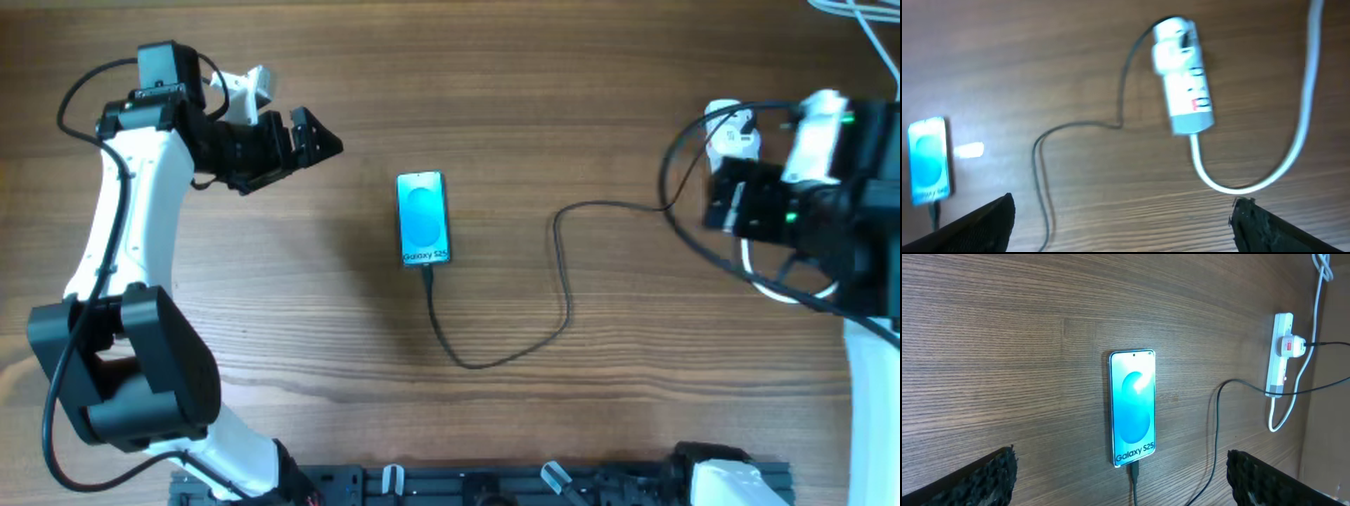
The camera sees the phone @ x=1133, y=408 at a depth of 28.7 cm.
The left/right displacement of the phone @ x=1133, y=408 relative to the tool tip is 0.9 cm right.
